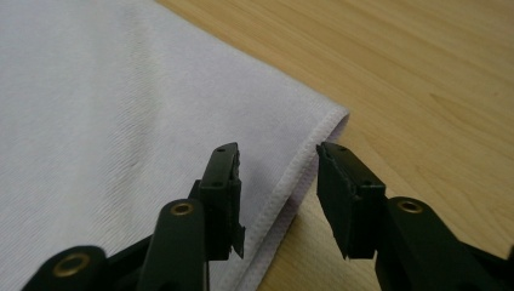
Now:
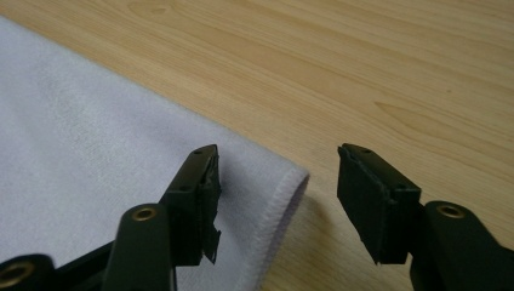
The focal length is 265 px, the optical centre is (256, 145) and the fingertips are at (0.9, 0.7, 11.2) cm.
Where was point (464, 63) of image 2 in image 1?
[511, 72]
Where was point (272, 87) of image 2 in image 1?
[340, 67]
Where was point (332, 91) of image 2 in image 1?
[393, 79]
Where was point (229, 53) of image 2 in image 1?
[302, 32]
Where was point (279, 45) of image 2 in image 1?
[347, 31]
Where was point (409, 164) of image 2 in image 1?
[457, 149]
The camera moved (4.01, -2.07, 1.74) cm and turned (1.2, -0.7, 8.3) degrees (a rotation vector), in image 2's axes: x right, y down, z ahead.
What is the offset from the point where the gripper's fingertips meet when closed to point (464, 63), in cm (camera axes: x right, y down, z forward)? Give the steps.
Same point in image 1: (511, 72)
Lens distortion: small
With the camera's turn undone = (511, 72) rotated by (-1.2, 0.7, -8.3) degrees = (503, 41)
Parallax in x = 503 - 464 = 39 px
Pixels from centre = 503 - 256 = 247 px
Depth = (focal length * move right - pixels from centre * move ahead) / parallax = (265 * 4.01 - 247 * 1.74) / 39 = (1062.65 - 429.78) / 39 = 632.87 / 39 = 16.2 cm
Right of the camera ≈ 12.9 cm
Down from the camera ≈ -5.1 cm
From the fingertips = (right, down, depth) - fingertips = (12.9, -5.1, 16.2) - (0.9, 0.7, 11.2) = (12.0, -5.8, 5.0) cm
Would closing now pinch that exact spot? no
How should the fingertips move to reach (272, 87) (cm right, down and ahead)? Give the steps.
Same point in image 1: (340, 67)
Lens distortion: small
With the camera's turn undone = (340, 67) rotated by (-1.2, 0.7, -8.3) degrees = (331, 61)
Parallax in x = 331 - 272 = 59 px
Pixels from centre = 331 - 256 = 75 px
Depth = (focal length * move right - pixels from centre * move ahead) / parallax = (265 * 4.01 - 75 * 1.74) / 59 = (1062.65 - 130.5) / 59 = 932.15 / 59 = 15.8 cm
Right of the camera = (x - centre x) * depth / focal length = (272 - 256) * 15.8 / 265 = 1.0 cm
Down from the camera = (y - centre y) * depth / focal length = (87 - 145) * 15.8 / 265 = -3.5 cm
From the fingertips = (right, down, depth) - fingertips = (1.0, -3.5, 15.8) - (0.9, 0.7, 11.2) = (0.1, -4.2, 4.6) cm
Would closing now pinch that exact spot? no
